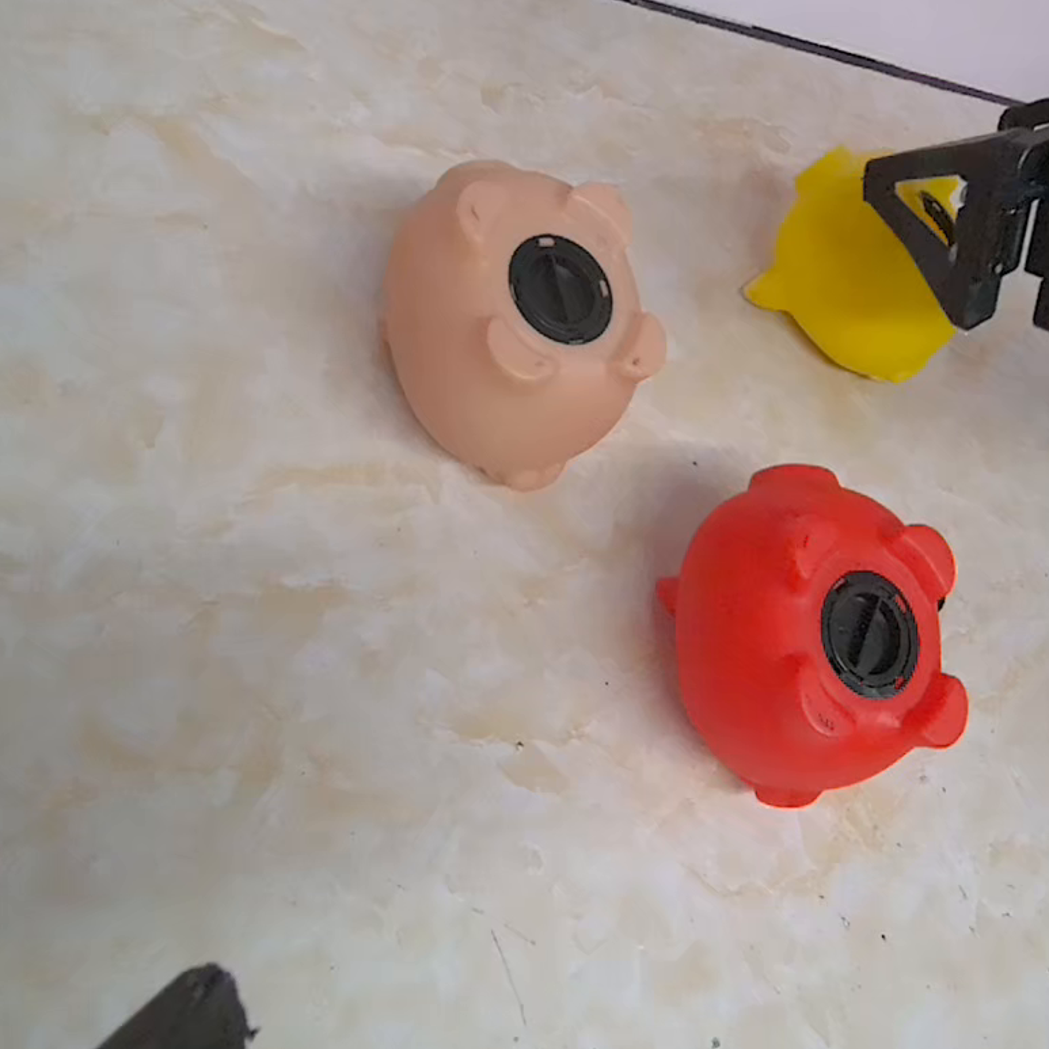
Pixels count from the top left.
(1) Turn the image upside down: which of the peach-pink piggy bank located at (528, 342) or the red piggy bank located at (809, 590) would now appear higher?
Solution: the red piggy bank
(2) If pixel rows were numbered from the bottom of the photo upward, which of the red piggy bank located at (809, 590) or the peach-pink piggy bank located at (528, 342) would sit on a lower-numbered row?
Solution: the red piggy bank
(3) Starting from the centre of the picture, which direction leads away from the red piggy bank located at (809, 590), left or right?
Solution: left
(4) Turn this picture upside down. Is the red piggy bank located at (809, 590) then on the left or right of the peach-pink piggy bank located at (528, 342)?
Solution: left
